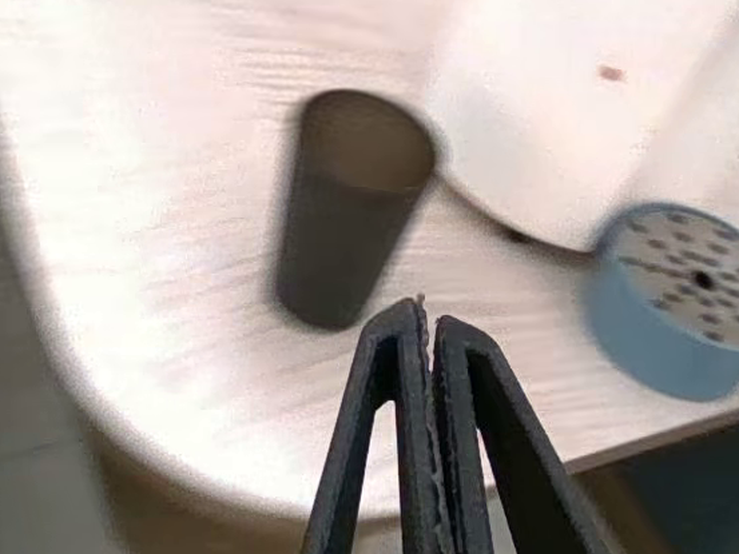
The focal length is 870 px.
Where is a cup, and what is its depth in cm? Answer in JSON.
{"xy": [346, 211], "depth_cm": 42.4}
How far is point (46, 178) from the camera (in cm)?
53.1
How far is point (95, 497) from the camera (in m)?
1.212
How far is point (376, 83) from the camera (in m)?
0.675
